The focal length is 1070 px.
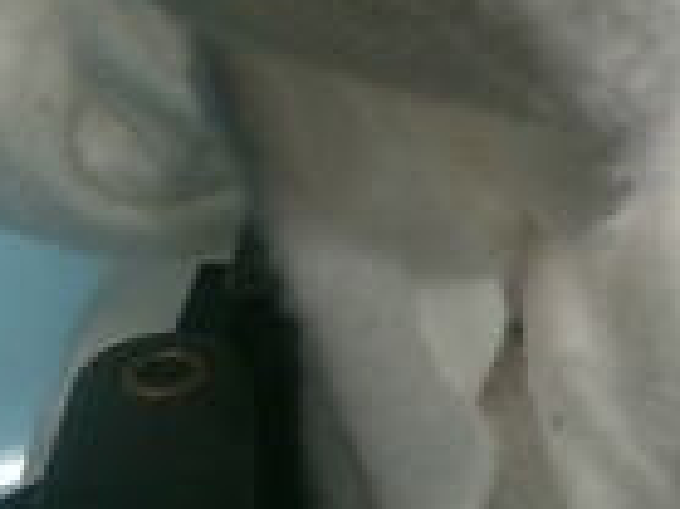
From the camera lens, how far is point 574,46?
0.07 meters

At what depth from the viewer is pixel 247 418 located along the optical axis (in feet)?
0.23

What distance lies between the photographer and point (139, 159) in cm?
8.5

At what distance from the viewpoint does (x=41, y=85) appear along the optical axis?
0.09 meters

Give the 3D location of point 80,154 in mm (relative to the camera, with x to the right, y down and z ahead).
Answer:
(-21, -8, 86)

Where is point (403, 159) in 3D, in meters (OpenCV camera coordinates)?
(0.004, -0.007, 0.073)

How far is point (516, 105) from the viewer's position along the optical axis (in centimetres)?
7.0

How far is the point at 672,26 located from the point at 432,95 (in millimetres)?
17

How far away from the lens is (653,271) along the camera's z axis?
7.4 cm

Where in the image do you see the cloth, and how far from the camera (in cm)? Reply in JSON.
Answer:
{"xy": [623, 2], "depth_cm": 6.8}

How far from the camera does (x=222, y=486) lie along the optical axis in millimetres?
64

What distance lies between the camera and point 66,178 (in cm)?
8.6

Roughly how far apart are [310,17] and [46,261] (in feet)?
0.56
